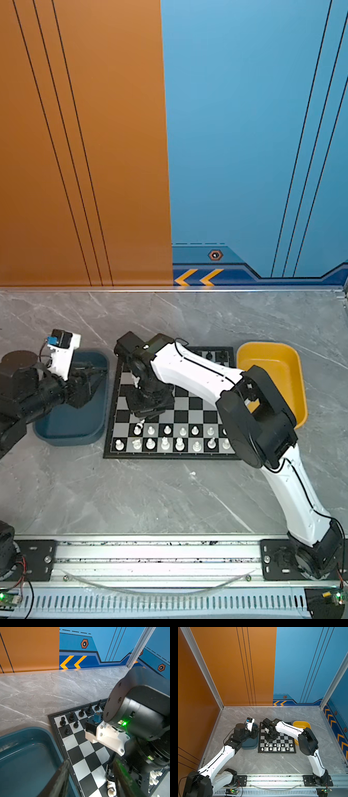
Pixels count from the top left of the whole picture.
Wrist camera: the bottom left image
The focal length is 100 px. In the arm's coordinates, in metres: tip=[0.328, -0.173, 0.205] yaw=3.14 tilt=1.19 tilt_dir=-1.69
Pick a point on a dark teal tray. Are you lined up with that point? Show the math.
Dark teal tray: pixel (3, 759)
Spot straight below the gripper: (69, 784)
Error right in the picture ≈ -0.160 m
Error up in the picture ≈ 0.043 m
Picture right, in the arm's axes = (cos(yaw), sin(yaw)) = (cos(3.14), sin(3.14)) = (-1.000, 0.002)
Picture up, in the arm's axes = (-sin(yaw), cos(yaw)) = (-0.002, -1.000)
Move = error right · picture right + error up · picture up = -0.160 · (-1.000, 0.002) + 0.043 · (-0.002, -1.000) = (0.160, -0.043) m
Target = tip + move = (0.328, -0.173) + (0.160, -0.043) = (0.488, -0.216) m
Length of the move = √(0.160² + (-0.043)²) = 0.166 m
Lined up (within 0.02 m)? 0.166 ≥ 0.02, so no
